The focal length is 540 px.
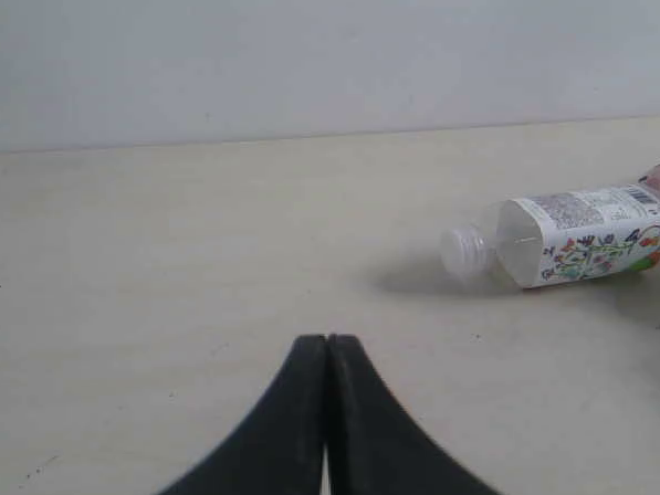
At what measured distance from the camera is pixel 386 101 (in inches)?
25.72

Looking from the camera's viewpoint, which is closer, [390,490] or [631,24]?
[390,490]

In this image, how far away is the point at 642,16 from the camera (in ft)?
2.138

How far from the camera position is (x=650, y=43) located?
0.670 meters

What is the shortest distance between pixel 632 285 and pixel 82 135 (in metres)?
0.580

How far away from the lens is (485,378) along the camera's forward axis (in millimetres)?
346

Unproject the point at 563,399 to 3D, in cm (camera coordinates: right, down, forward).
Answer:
(13.9, 9.0, 33.1)

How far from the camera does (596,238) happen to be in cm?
38.1

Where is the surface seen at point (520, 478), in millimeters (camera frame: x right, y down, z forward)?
(98, 119, 287)

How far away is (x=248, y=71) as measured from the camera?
2.008ft

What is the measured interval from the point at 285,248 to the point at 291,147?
0.208 metres

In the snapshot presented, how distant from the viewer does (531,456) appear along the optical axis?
29.8 cm

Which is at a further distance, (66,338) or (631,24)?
(631,24)

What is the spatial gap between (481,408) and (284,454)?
27.9 cm

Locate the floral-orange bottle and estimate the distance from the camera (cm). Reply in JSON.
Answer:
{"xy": [572, 234], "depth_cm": 37.6}

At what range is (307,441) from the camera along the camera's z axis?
0.077 meters

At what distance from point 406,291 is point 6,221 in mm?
375

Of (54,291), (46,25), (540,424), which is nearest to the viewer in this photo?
(540,424)
